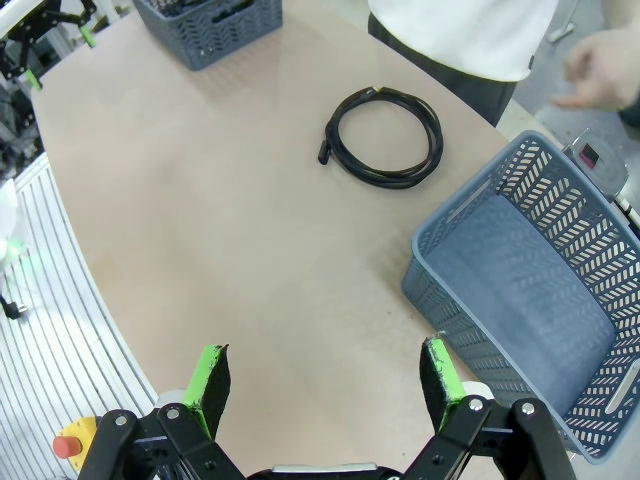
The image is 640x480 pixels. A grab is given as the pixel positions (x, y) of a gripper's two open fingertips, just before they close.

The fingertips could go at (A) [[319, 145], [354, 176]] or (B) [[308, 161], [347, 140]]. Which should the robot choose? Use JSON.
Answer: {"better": "B", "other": "finger_hits_object"}

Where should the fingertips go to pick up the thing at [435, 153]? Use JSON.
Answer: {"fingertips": [[421, 143], [447, 150]]}

